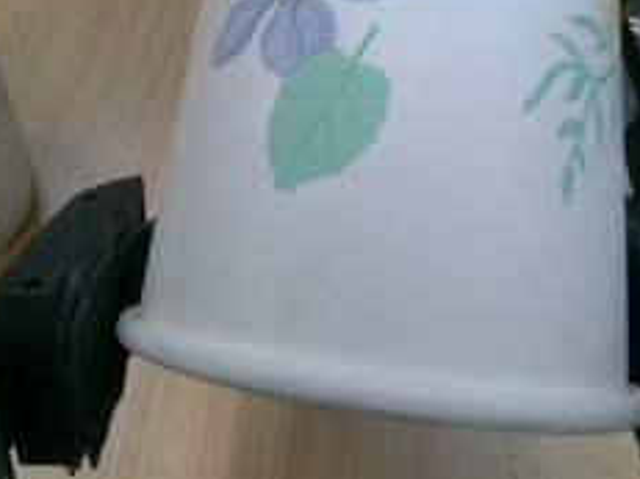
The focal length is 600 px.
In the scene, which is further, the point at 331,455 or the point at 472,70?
the point at 331,455

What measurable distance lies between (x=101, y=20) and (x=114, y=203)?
0.20 metres

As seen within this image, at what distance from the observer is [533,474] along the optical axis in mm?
202

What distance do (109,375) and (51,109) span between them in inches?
7.12

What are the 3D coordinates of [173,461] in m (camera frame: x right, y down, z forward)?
(-0.044, 0.066, 0.181)

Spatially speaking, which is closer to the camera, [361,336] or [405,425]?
[361,336]

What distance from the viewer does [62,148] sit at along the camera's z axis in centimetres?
22.2

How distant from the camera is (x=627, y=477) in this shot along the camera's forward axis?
0.682 feet

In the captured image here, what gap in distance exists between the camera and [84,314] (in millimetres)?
72

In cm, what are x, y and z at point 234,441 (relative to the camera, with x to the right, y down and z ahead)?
(-2.7, 6.2, 18.7)

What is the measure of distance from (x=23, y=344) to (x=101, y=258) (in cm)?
1.4

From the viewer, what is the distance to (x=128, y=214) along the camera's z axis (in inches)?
3.52

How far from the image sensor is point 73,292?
7.0 centimetres

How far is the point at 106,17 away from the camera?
256 millimetres

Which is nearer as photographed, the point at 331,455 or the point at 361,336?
the point at 361,336

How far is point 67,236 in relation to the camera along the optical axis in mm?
79

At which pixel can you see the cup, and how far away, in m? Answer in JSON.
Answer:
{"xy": [405, 156], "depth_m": 0.058}
